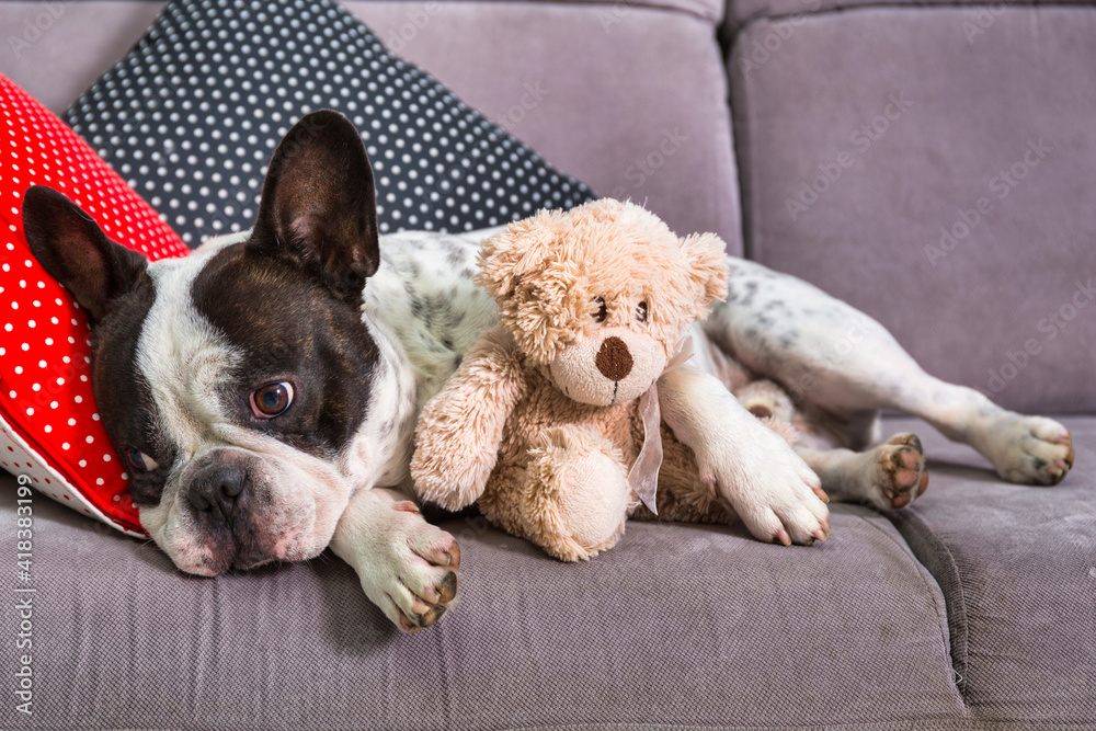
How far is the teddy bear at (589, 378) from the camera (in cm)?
73.7
